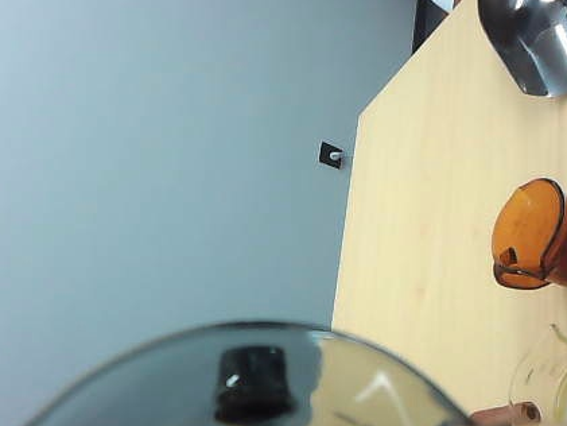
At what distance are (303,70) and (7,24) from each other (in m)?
0.99

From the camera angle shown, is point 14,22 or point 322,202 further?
point 322,202

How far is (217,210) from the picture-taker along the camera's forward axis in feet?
6.35

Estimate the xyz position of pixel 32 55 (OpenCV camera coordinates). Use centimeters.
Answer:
(-70.5, -44.0, 182.7)

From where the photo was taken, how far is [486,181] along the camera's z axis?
51.4 centimetres

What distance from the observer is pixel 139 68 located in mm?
1991

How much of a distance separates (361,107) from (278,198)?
603mm

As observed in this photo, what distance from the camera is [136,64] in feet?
6.53

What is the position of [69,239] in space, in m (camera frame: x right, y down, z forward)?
(-0.572, 0.073, 1.684)

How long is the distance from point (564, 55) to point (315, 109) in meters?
1.87

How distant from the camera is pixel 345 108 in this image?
2.37m

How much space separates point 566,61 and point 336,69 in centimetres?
201.9

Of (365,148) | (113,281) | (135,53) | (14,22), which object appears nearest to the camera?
(365,148)

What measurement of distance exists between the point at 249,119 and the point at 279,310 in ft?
2.22

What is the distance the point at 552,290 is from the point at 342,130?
196.8 cm

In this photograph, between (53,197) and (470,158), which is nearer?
(470,158)

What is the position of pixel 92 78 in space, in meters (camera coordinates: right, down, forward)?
(-0.564, -0.394, 1.896)

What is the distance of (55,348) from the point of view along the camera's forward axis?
1.56 m

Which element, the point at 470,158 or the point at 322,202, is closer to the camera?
the point at 470,158

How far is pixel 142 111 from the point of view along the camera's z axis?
193.9 centimetres

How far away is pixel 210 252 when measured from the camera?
1864 mm

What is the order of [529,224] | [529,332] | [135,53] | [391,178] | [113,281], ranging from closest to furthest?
[529,224] < [529,332] < [391,178] < [113,281] < [135,53]

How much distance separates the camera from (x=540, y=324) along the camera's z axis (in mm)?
393
